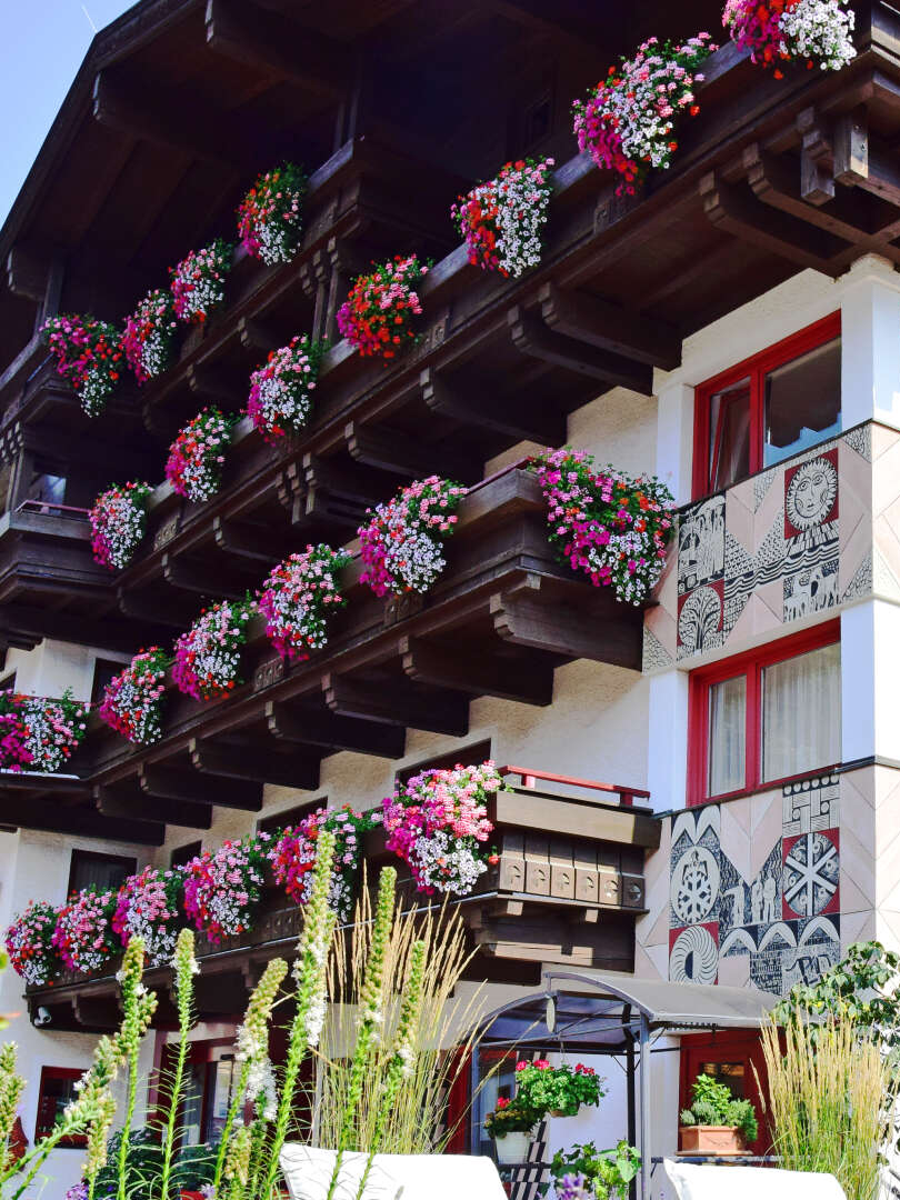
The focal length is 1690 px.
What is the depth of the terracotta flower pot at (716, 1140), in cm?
887.5
